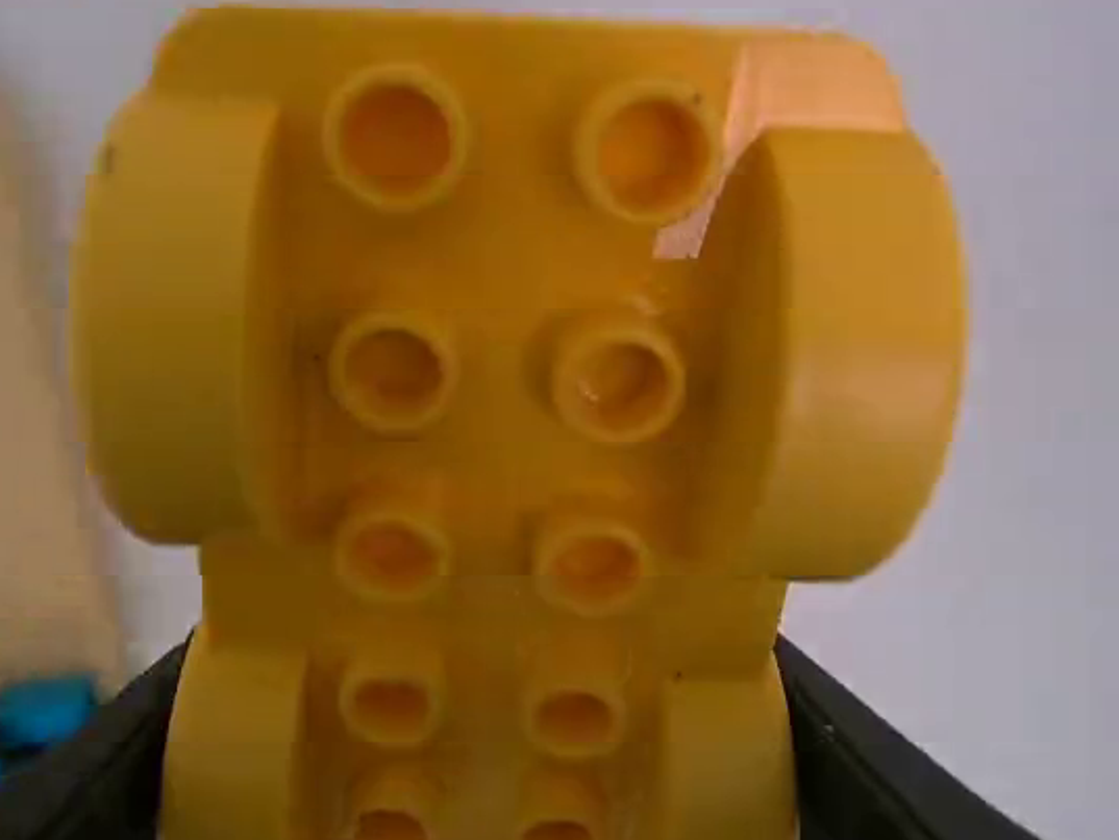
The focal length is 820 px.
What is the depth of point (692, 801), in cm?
6.8
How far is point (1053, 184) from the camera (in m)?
0.22
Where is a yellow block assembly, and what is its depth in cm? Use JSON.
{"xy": [505, 290], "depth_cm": 6.2}
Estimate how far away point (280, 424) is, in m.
0.06
